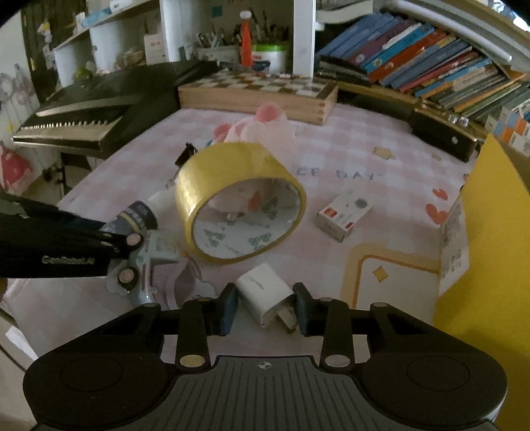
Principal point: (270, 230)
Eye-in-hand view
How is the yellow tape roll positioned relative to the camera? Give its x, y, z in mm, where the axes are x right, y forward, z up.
(-28, 144, 37)
